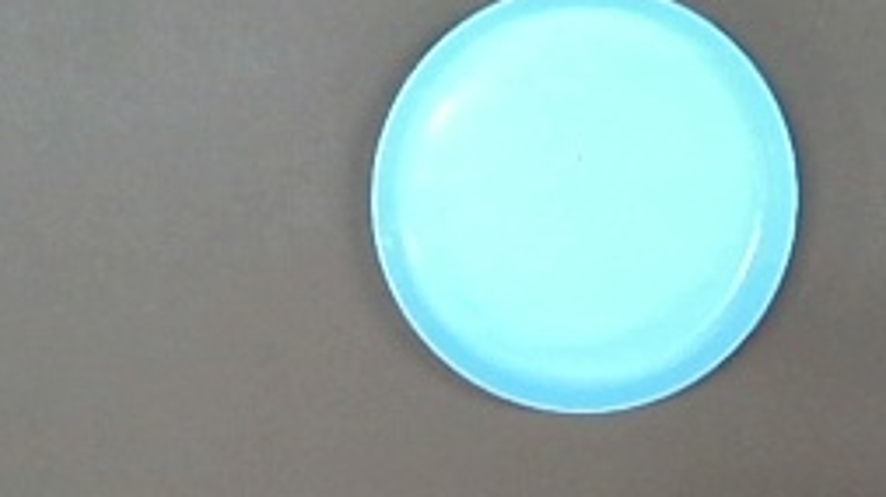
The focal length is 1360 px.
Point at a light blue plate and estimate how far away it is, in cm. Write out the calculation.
Position in the image: (586, 194)
Edges: (372, 197), (796, 197)
Span in pixels = 796 - 372 = 424 px
Actual span ≈ 18.5 cm
Distance = focal length · actual span / span in pixels = 1360 · 18.5 / 424 = 59.3 cm
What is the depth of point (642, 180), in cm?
60.4
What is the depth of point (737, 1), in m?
0.594
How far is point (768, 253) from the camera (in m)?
0.601
